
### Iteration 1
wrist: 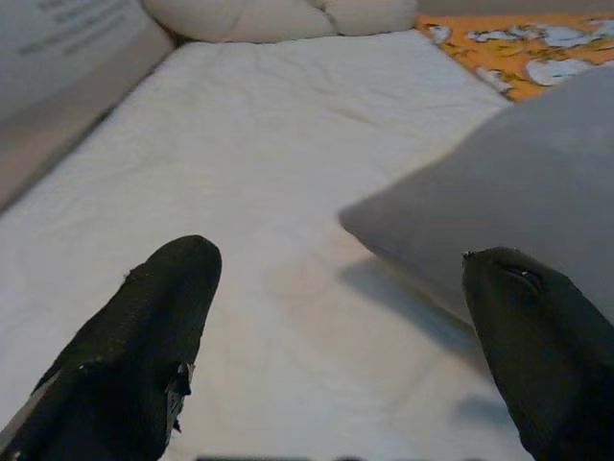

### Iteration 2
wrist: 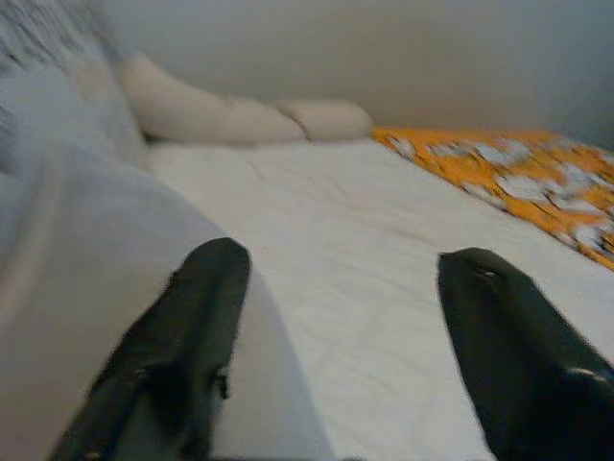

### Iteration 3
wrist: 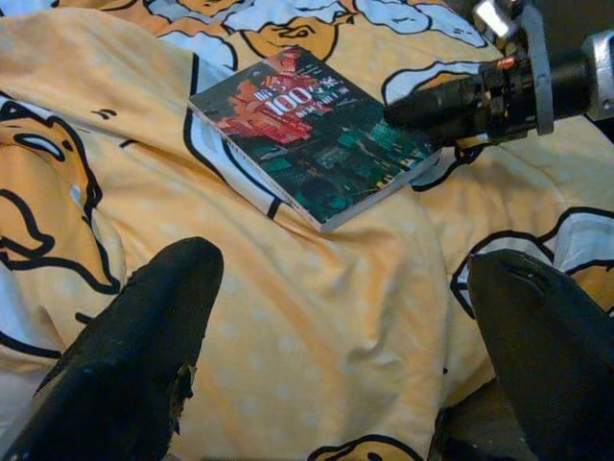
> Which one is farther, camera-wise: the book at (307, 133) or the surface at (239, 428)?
The book at (307, 133)
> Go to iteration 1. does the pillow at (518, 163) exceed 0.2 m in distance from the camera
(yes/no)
Yes
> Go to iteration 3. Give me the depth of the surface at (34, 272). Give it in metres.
~0.238 m
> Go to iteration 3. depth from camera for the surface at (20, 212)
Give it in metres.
~0.252 m
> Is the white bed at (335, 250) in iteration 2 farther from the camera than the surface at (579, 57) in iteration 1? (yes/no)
No
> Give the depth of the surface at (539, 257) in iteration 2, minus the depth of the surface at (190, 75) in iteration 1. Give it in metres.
-0.190 m
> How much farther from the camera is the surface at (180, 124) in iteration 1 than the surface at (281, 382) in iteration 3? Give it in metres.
0.397 m
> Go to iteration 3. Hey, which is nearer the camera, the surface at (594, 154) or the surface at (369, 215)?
The surface at (369, 215)
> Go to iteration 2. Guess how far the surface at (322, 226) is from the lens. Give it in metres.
~0.713 m
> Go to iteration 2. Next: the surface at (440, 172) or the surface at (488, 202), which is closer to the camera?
The surface at (488, 202)
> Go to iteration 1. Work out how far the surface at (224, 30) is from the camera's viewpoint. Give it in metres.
~1.049 m
